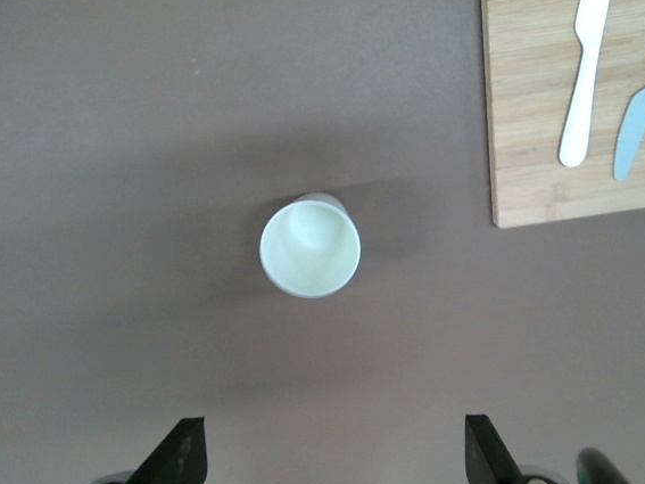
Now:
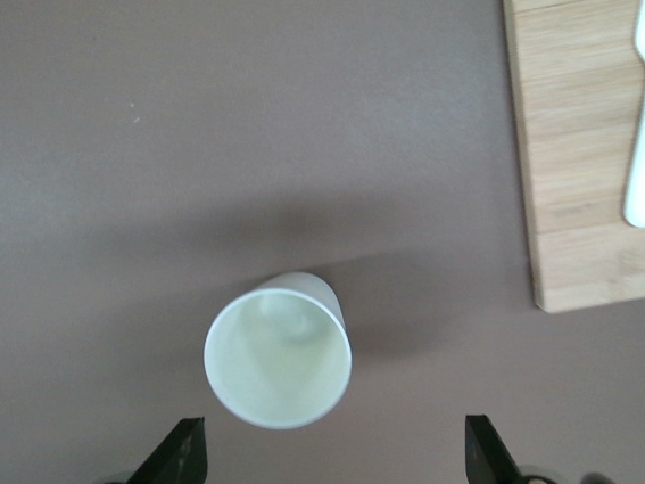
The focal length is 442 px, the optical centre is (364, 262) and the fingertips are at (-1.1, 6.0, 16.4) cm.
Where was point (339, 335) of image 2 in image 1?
[352, 237]
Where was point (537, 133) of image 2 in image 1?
[499, 93]
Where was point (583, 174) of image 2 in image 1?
[531, 125]
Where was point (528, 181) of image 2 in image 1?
[491, 129]
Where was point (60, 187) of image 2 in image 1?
[138, 123]
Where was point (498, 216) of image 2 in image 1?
[469, 155]
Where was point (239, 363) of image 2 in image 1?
[281, 256]
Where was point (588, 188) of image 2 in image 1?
[535, 136]
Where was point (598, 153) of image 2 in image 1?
[543, 110]
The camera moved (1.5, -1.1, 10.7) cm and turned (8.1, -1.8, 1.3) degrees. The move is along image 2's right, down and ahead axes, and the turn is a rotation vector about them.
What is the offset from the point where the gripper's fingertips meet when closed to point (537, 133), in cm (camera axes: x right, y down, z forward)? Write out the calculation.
Same point in image 1: (499, 93)
Lens distortion: small
With the camera's turn undone = (499, 93) rotated by (-8.1, 1.8, -1.3) degrees = (505, 157)
Shift in x = 505 - 537 = -32 px
Pixels from centre = 505 - 364 = 141 px
Depth = (focal length * move right - pixels from centre * move ahead) / shift = (442 * 1.5 - 141 * 10.7) / (-32) = (663 - 1508.7) / (-32) = -845.7 / (-32) = 26.4 cm
Right of the camera = (x - centre x) * depth / focal length = (537 - 364) * 26.4 / 442 = 10.3 cm
Down from the camera = (y - centre y) * depth / focal length = (133 - 262) * 26.4 / 442 = -7.7 cm
Offset = (right, down, depth) - fingertips = (10.3, -7.7, 26.4) - (-1.1, 6.0, 16.4) = (11.4, -13.7, 10.0) cm
Between the fingers? no
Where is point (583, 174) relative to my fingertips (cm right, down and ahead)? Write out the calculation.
Same point in image 1: (531, 125)
Lens distortion: small
With the camera's turn undone = (531, 125) rotated by (-8.1, 1.8, -1.3) degrees = (539, 186)
Shift in x = 539 - 583 = -44 px
Pixels from centre = 539 - 364 = 175 px
Depth = (focal length * move right - pixels from centre * move ahead) / shift = (442 * 1.5 - 175 * 10.7) / (-44) = (663 - 1872.5) / (-44) = -1209.5 / (-44) = 27.5 cm
Right of the camera = (x - centre x) * depth / focal length = (583 - 364) * 27.5 / 442 = 13.6 cm
Down from the camera = (y - centre y) * depth / focal length = (174 - 262) * 27.5 / 442 = -5.5 cm
Offset = (right, down, depth) - fingertips = (13.6, -5.5, 27.5) - (-1.1, 6.0, 16.4) = (14.7, -11.5, 11.1) cm
Between the fingers? no
